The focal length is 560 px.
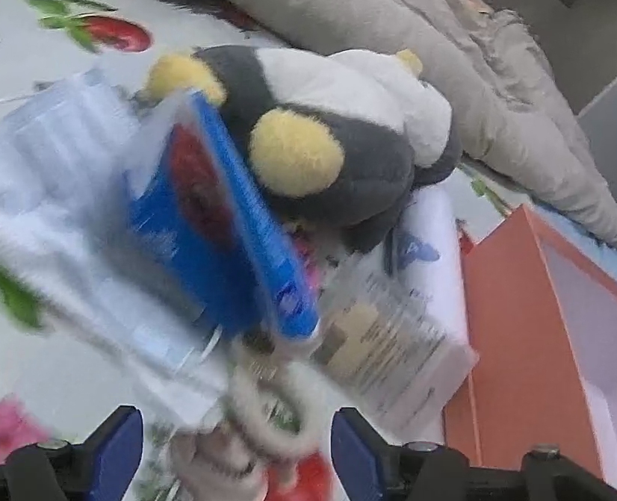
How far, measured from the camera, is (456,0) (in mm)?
955

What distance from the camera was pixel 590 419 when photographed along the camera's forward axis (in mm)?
296

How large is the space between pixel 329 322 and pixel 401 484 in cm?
27.5

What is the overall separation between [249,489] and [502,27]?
4.053ft

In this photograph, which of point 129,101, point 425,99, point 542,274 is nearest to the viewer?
point 129,101

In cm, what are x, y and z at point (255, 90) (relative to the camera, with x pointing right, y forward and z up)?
(-3.5, 38.0, 11.2)

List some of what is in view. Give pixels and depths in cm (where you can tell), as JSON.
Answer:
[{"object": "fluffy white ring", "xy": [270, 419]}, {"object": "clear plastic box", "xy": [390, 337]}, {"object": "orange box", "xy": [577, 359]}, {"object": "blue packet", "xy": [225, 225], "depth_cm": 28.9}]

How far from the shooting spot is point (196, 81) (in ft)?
1.180

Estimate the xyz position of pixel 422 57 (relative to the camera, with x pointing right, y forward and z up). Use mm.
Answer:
(147, 669, 243)

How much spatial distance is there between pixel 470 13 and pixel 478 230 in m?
0.541

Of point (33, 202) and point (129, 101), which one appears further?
point (129, 101)

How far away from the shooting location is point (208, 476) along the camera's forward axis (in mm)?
271

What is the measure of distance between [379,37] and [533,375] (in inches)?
17.58

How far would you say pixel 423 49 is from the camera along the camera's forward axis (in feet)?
2.199

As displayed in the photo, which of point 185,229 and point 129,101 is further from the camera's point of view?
point 129,101

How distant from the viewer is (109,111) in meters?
0.299

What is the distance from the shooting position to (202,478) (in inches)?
10.57

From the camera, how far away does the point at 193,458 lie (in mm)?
274
